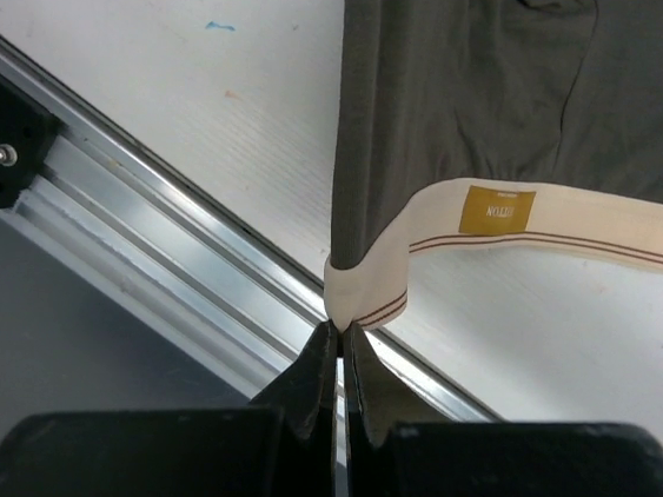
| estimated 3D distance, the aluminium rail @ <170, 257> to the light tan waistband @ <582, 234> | 243 mm |
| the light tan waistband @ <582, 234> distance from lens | 256 mm |
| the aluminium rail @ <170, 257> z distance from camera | 288 mm |
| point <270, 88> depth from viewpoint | 260 mm |
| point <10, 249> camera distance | 301 mm |
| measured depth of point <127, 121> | 275 mm |
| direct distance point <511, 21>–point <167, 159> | 205 mm |
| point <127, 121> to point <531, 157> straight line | 231 mm |
